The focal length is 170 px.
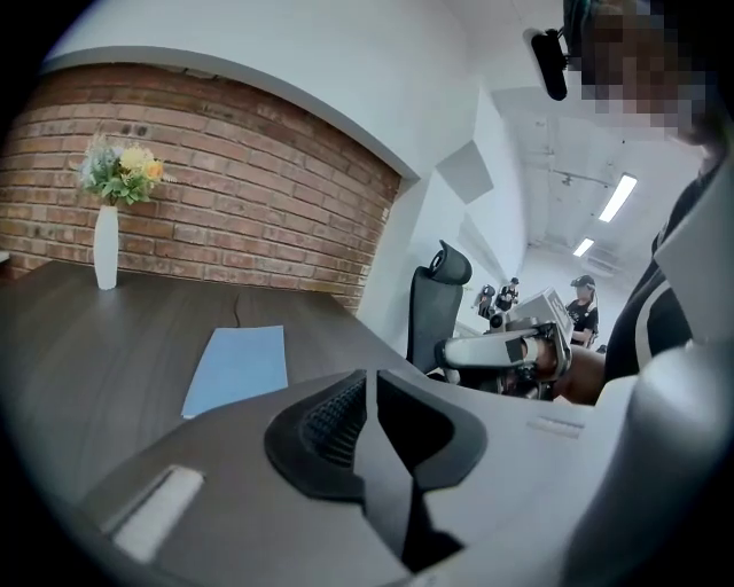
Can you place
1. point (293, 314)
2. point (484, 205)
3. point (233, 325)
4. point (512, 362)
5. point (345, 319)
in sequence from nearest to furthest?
1. point (512, 362)
2. point (233, 325)
3. point (293, 314)
4. point (345, 319)
5. point (484, 205)

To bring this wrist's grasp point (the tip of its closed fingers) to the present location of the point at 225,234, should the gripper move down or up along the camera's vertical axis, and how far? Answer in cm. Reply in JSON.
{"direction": "up", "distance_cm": 24.4}

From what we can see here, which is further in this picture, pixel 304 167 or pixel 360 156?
pixel 360 156

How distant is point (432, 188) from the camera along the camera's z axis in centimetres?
70.6

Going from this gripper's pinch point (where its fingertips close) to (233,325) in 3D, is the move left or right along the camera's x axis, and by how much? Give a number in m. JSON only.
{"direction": "left", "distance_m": 0.330}

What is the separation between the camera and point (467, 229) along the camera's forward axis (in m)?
1.266

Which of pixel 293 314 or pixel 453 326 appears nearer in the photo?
pixel 293 314

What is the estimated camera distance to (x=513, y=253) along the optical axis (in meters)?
2.691

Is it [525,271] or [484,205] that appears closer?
[484,205]

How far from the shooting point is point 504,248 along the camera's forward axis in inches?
80.54

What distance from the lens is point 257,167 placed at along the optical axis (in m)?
0.438

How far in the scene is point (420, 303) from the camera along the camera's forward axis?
0.645 m

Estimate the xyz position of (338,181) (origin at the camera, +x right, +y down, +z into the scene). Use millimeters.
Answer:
(-126, -452, 631)

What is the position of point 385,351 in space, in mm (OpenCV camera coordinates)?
(46, 170, 478)

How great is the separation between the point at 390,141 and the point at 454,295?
782 mm

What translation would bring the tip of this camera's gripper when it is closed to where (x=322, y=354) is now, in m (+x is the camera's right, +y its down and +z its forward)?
(-0.115, 0.090, 0.266)

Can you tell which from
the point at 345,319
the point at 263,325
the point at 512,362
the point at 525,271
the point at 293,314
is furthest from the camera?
the point at 525,271

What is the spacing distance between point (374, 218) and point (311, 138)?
1.458 ft

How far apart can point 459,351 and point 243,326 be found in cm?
44.1

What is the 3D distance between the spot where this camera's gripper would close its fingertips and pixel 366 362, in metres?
0.313

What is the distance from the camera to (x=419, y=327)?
0.659 m

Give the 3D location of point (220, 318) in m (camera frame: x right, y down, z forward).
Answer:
(-0.363, 0.063, 0.343)

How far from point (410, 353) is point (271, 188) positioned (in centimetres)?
79.1

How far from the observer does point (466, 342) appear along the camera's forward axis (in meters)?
0.128

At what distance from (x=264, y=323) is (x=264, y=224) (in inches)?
14.10

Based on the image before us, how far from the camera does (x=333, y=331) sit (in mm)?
488

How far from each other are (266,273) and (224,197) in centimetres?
30.3
